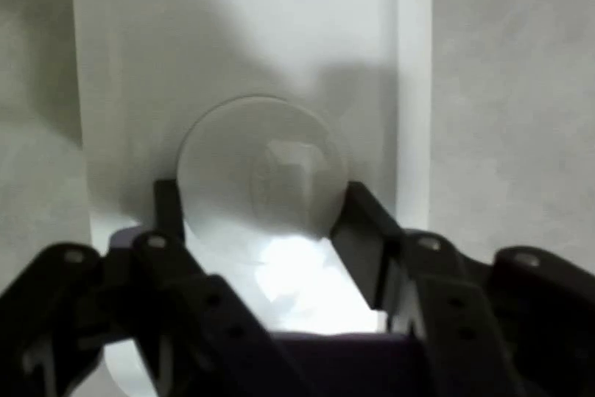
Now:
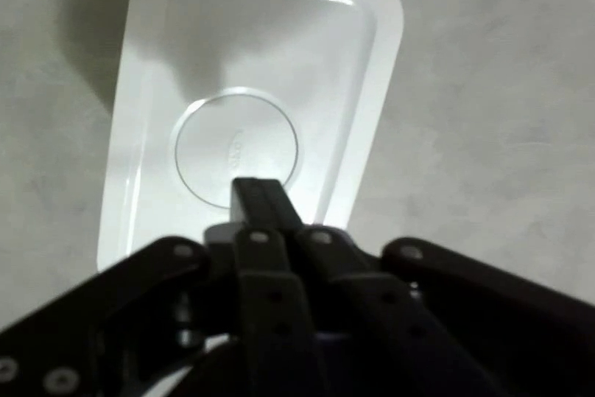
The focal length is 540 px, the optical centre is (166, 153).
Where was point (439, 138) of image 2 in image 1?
[499, 163]
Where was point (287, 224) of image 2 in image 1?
on the gripper
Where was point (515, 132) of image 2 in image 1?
[586, 132]
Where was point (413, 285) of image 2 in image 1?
on the gripper
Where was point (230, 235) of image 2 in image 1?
on the gripper
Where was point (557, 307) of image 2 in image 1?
on the gripper
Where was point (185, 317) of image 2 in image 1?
on the gripper
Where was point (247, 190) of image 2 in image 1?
on the gripper
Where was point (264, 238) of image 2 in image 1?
on the gripper
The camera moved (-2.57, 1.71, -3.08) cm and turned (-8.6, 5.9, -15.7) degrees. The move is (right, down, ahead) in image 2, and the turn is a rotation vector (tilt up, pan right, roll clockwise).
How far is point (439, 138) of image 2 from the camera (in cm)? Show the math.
Same point in image 1: (499, 163)
Lens distortion: small
Without the rotation = (499, 163) rotated by (8.6, -5.9, 15.7) degrees = (423, 162)
Shift in y = 162 − 138 = 24 px
Pixels from centre = 162 − 153 = 9 px
Depth = (focal length × move down − pixels from centre × move ahead) ÷ shift = (540 × 1.71 − 9 × (-3.08)) ÷ 24 = (923.4 − (-27.72)) ÷ 24 = 951.12 ÷ 24 = 39.6 cm
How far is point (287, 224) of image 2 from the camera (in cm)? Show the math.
Same point in image 1: it moves with the camera, so can't triangulate
Depth ≈ 13.8 cm
